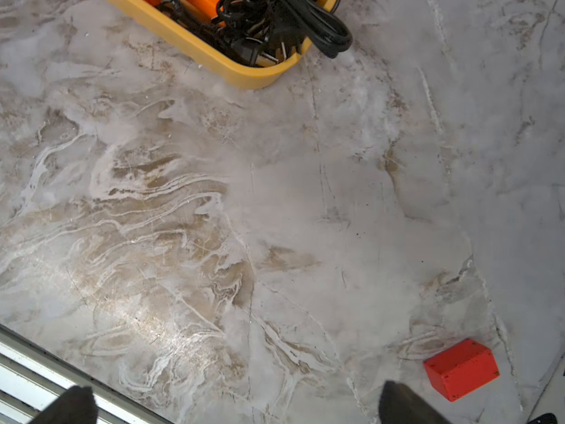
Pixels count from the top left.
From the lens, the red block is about 301 mm away.
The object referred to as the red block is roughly 64 mm long.
